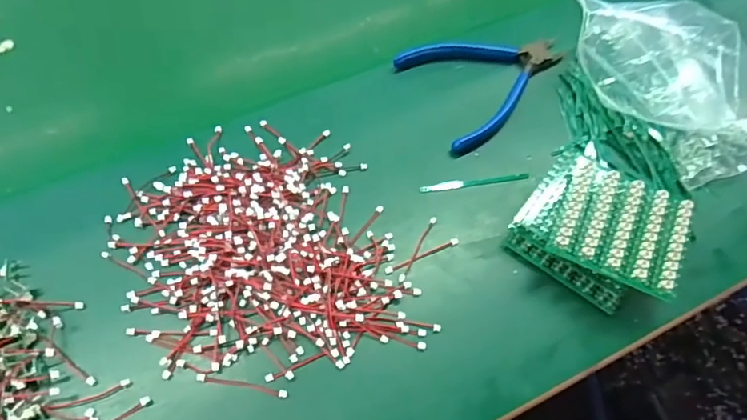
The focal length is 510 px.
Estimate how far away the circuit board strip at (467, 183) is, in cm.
39.2
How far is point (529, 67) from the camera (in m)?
0.420
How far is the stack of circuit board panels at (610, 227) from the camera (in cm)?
36.6
